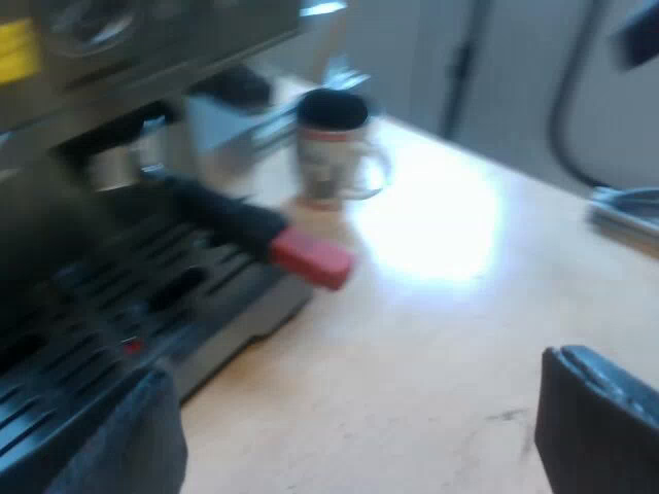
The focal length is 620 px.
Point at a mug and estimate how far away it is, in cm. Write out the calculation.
Pixel: (335, 118)
Edge pixels: (332, 90), (349, 199)
Apparent size = sqrt((349 - 332)^2 + (199 - 90)^2) = 110 px
Real size ≈ 10.9 cm
Depth = focal length * real size / apparent size = 620 * 10.9 / 110 = 61.4 cm
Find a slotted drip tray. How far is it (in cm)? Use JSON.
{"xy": [168, 285], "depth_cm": 45.0}
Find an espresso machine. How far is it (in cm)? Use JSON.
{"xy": [125, 280], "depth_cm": 45.1}
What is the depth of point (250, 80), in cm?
76.0
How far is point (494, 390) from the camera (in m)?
0.470
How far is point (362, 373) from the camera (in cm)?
47.4
